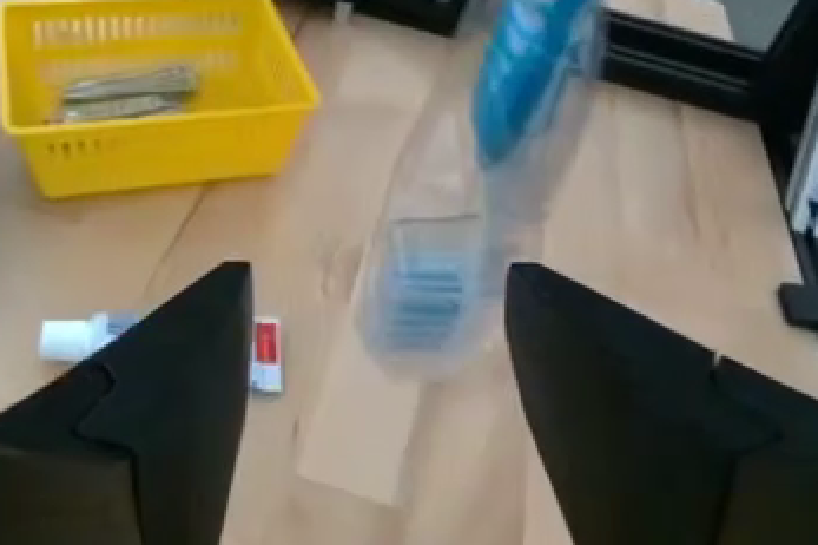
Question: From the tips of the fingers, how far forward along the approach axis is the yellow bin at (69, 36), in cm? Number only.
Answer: 33

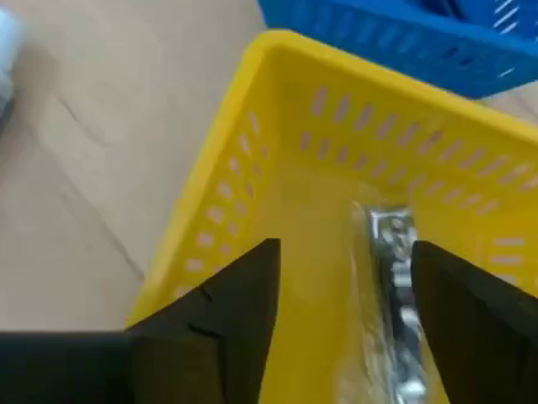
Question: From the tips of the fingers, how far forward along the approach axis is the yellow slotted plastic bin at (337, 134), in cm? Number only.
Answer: 3

